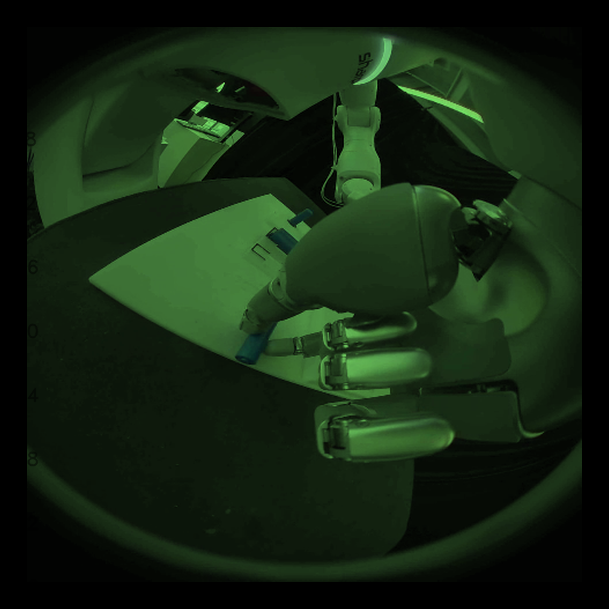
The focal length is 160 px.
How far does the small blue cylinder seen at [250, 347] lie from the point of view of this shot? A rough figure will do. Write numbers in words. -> five inches
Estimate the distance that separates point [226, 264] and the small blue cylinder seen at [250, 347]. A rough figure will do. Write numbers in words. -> three inches
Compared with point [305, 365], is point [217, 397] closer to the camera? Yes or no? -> yes
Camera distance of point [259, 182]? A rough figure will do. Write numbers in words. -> fourteen inches
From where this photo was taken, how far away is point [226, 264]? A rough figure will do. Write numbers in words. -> six inches
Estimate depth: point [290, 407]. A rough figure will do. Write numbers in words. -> five inches
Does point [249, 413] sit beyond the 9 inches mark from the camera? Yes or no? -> no
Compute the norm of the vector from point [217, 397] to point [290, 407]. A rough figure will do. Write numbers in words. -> two inches
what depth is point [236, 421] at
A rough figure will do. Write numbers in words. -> four inches
